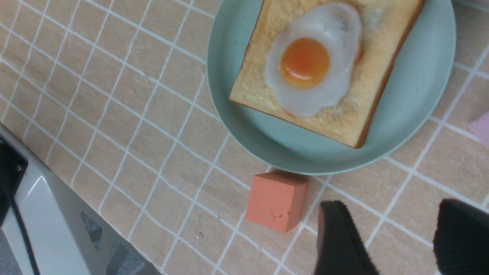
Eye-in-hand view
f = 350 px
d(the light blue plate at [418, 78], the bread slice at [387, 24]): 2 inches
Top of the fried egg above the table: 1 inch
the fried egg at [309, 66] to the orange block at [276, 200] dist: 4 inches
